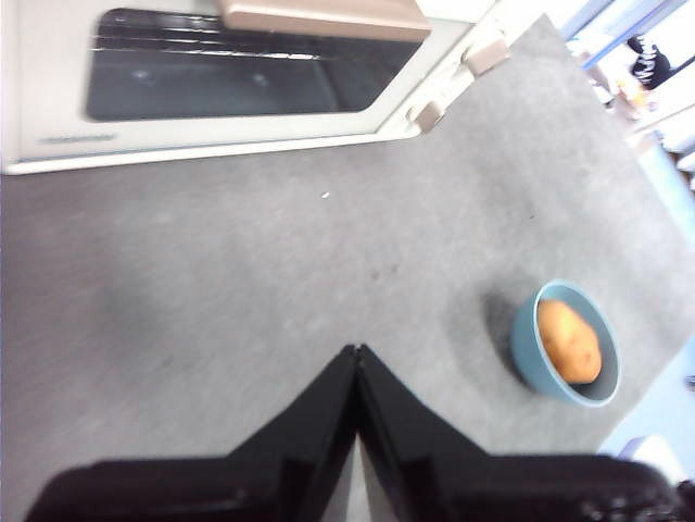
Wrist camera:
A gripper heading camera-right to come level with the potato located at (570,340) halts here. Which error is this, overshot or stopped short?
[A] stopped short [B] overshot
Answer: A
If a spotlight sweeping sideways lit the oven located at (218,121) first and then the potato located at (570,340), which way was it moving, left or right?
[A] right [B] left
Answer: A
Scanning the photo from top to bottom, which of the potato located at (570,340) or the oven located at (218,121) would you reach last?
[A] the potato [B] the oven
Answer: A
Would a rule saying the gripper must be to the right of the oven located at (218,121), in the camera's view, be satisfied?
[A] no [B] yes
Answer: B
If this photo were turned upside down, which would then appear lower in it: the oven located at (218,121) or the potato located at (570,340)?
[A] the oven [B] the potato
Answer: A
